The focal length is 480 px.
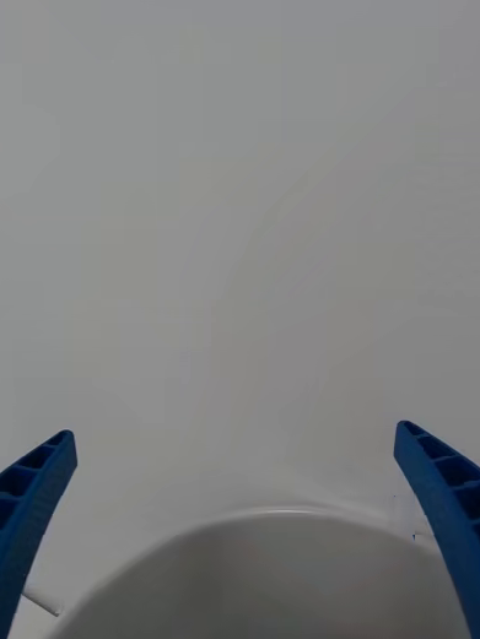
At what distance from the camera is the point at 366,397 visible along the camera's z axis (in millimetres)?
214

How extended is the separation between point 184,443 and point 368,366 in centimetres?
11.6

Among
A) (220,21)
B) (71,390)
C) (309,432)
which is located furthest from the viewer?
(71,390)

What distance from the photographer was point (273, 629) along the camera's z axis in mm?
255

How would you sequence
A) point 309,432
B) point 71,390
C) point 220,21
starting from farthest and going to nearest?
point 71,390 > point 309,432 > point 220,21

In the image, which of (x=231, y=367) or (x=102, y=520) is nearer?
(x=231, y=367)

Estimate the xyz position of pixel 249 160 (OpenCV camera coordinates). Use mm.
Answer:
(4, -71, 211)

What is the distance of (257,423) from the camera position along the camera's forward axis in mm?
245

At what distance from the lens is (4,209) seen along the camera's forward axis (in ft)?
0.912

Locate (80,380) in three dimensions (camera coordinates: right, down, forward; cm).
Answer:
(-9.5, 3.6, 28.7)

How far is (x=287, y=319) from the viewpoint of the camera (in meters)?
0.221

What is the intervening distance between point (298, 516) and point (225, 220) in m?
0.149

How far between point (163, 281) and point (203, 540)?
5.22 inches

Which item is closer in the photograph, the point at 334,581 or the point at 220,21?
the point at 220,21

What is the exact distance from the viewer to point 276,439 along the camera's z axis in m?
0.243

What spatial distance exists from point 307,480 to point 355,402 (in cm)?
5.3

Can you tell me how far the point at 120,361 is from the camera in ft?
0.889

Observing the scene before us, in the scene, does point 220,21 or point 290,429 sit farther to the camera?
point 290,429

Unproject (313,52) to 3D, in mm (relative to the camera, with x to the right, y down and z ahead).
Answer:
(30, -109, 190)

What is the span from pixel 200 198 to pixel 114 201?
49 mm

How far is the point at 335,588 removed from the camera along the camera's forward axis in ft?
0.791

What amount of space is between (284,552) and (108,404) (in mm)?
126

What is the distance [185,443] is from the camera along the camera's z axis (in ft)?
0.885
